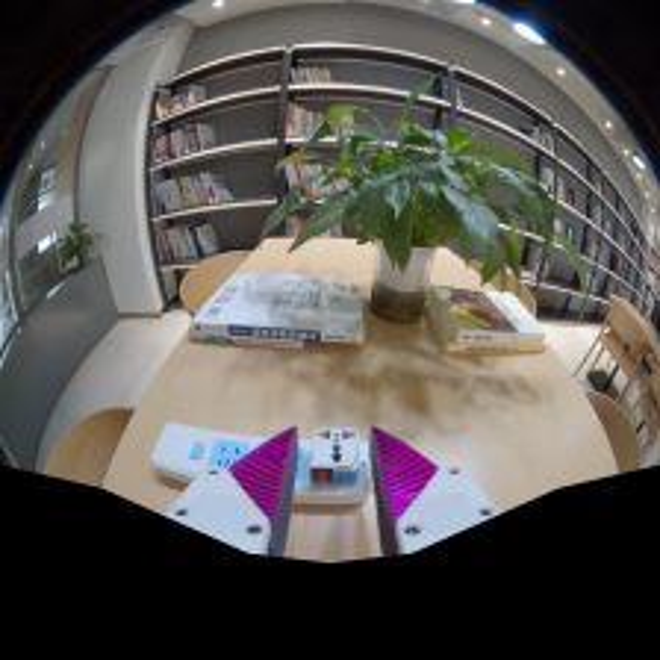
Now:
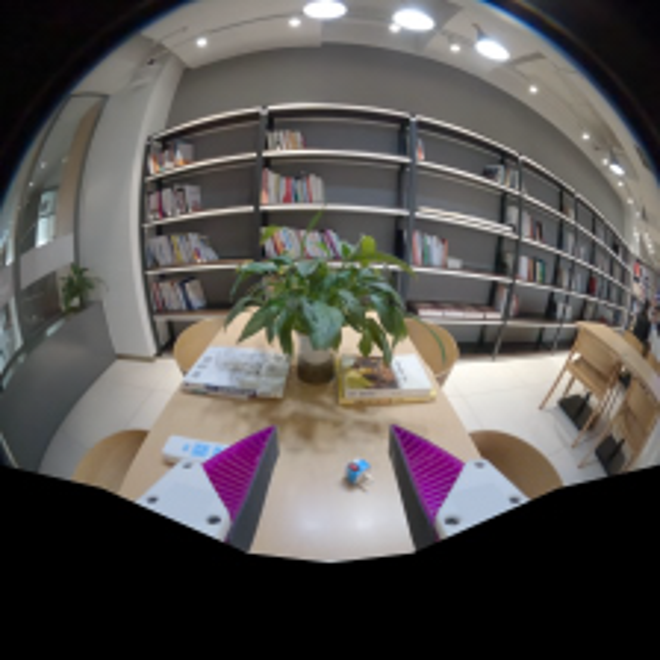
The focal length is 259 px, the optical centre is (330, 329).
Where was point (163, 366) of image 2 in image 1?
[171, 321]
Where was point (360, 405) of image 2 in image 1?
[473, 354]
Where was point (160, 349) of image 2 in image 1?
[167, 303]
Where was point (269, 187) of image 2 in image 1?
[295, 120]
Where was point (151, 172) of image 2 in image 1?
[159, 116]
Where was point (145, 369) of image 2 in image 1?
[151, 326]
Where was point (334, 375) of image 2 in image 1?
[424, 312]
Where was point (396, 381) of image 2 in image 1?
[509, 322]
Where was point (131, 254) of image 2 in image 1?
[135, 201]
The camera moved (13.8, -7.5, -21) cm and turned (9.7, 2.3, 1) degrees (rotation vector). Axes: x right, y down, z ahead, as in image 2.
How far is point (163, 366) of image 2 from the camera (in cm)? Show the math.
In image 1: (171, 321)
Lens distortion: too large to triangulate
Estimated depth ≈ 193.5 cm
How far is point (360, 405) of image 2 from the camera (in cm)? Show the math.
In image 1: (473, 354)
Lens distortion: too large to triangulate
Estimated depth ≈ 56.0 cm
